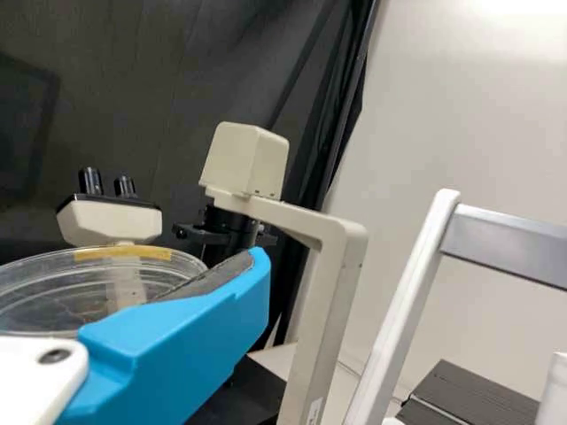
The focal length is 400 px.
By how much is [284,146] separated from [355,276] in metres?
0.147

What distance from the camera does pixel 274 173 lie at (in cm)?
38.9

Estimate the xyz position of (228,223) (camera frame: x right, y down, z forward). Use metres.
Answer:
(-0.053, 0.011, 0.387)

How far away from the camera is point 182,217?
2.687ft

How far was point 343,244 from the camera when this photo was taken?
1.017 feet

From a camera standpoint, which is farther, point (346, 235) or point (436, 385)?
point (436, 385)

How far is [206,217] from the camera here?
0.397 m

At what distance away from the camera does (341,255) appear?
0.311m

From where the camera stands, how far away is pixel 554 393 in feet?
0.806

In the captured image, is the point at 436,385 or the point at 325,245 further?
the point at 436,385

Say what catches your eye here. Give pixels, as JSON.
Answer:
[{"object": "dish", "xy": [53, 293]}]

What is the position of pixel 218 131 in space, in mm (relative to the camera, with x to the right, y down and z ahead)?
(-64, -79, 392)

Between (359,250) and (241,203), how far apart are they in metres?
0.118

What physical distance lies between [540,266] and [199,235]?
0.276 metres

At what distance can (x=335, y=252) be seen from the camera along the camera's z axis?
0.314 metres

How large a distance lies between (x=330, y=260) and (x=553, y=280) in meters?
0.159

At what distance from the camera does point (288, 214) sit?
1.128 ft
